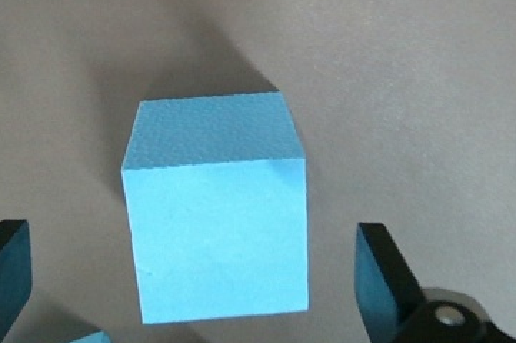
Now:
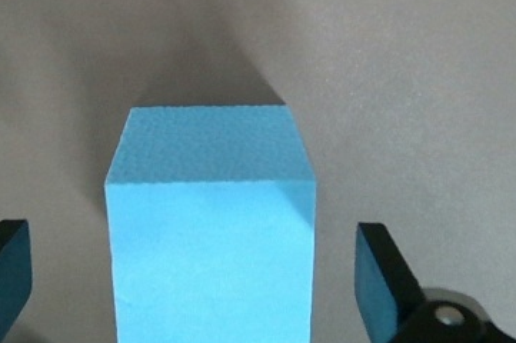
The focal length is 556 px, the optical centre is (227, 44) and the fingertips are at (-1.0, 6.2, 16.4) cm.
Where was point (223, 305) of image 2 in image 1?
[231, 270]
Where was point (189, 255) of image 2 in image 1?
[198, 227]
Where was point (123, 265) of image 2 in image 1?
[142, 239]
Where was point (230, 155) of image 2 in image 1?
[230, 139]
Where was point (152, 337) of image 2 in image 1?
[170, 302]
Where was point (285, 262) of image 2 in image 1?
[282, 230]
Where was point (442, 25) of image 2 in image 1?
[418, 12]
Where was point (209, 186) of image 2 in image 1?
[213, 167]
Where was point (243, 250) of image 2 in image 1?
[245, 221]
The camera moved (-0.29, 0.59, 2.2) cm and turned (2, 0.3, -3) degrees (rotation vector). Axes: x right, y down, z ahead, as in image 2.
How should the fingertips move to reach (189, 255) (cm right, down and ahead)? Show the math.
Same point in image 1: (198, 227)
Lens distortion: small
Corrected for the turn = (198, 227) rotated by (-2, -0.3, 3) degrees = (185, 247)
Disparity in y = 247 - 255 = -8 px, too small to triangulate
Estimated depth ≈ 16.0 cm
Right of the camera = (x - centre x) × depth / focal length = (189 - 227) × 16.0 / 556 = -1.1 cm
Down from the camera = (y - centre y) × depth / focal length = (255 - 44) × 16.0 / 556 = 6.1 cm
From the fingertips = (right, down, depth) - fingertips = (-1.1, 6.1, 16.0) - (-1.0, 6.2, 16.4) = (-0.1, -0.1, -0.4) cm
Between the fingers? yes
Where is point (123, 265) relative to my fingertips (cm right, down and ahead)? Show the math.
Same point in image 1: (142, 239)
Lens distortion: small
Corrected for the turn = (142, 239) rotated by (-2, -0.3, 3) degrees = (127, 256)
Disparity in y = 256 - 265 = -9 px, too small to triangulate
Estimated depth ≈ 16.0 cm
Right of the camera = (x - centre x) × depth / focal length = (123 - 227) × 16.0 / 556 = -3.0 cm
Down from the camera = (y - centre y) × depth / focal length = (265 - 44) × 16.0 / 556 = 6.4 cm
From the fingertips = (right, down, depth) - fingertips = (-3.0, 6.4, 16.0) - (-1.0, 6.2, 16.4) = (-2.0, 0.2, -0.4) cm
Between the fingers? yes
